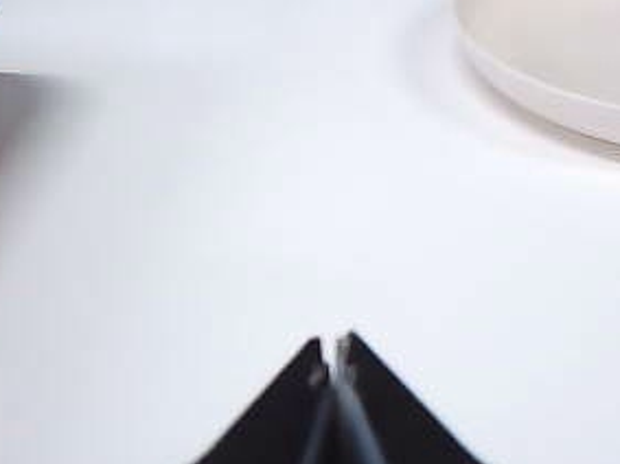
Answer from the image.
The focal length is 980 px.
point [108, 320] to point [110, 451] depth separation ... 0.04 metres
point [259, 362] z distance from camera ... 0.29 metres
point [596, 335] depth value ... 0.29 metres
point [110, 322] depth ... 0.31 metres
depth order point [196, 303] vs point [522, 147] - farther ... point [522, 147]
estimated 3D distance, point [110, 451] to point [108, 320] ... 0.05 metres
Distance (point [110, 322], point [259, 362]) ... 0.05 metres
